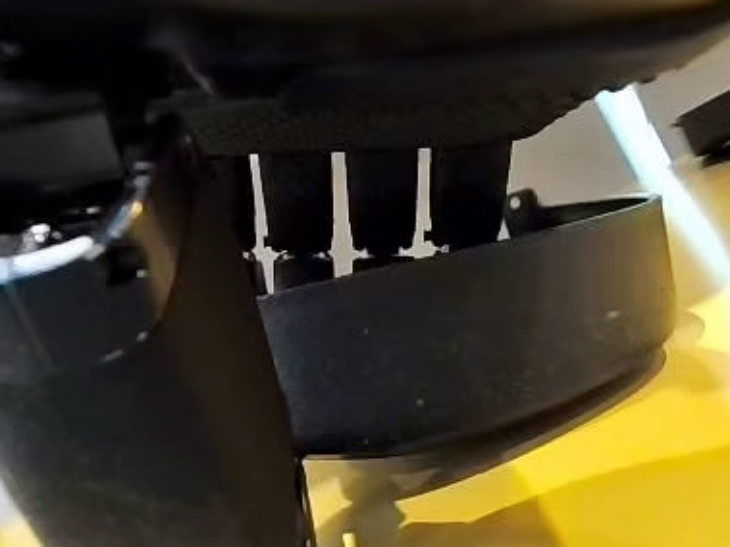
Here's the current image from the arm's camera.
what is distance of the point at x=220, y=522 to the camera
Use a full sentence.
=> From the viewpoint of this photo, the point at x=220, y=522 is 6.3 centimetres away.
what is distance of the point at x=178, y=280 to the camera
Use a full sentence.
=> From the viewpoint of this photo, the point at x=178, y=280 is 5.5 centimetres away.
what is distance of the point at x=630, y=274 to the camera
Use a full sentence.
=> From the viewpoint of this photo, the point at x=630, y=274 is 11.7 centimetres away.
what is distance of the point at x=395, y=542 to the camera
Use a full sentence.
=> From the viewpoint of this photo, the point at x=395, y=542 is 12.0 centimetres away.
what is distance of the point at x=509, y=128 to the camera
Use a full sentence.
=> From the viewpoint of this photo, the point at x=509, y=128 is 8.3 centimetres away.
